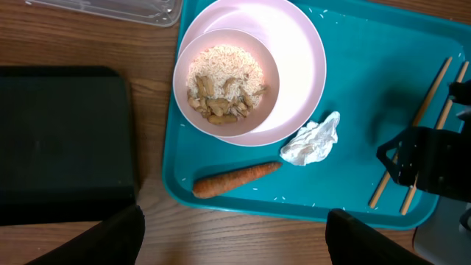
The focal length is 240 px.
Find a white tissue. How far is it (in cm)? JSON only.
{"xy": [306, 150], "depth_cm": 32.0}
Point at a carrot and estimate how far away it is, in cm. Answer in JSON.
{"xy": [210, 187], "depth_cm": 31.9}
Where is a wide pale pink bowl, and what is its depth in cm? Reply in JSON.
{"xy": [224, 36], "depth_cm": 27.0}
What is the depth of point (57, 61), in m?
0.292
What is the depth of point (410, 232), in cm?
39.1
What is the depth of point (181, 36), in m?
0.287
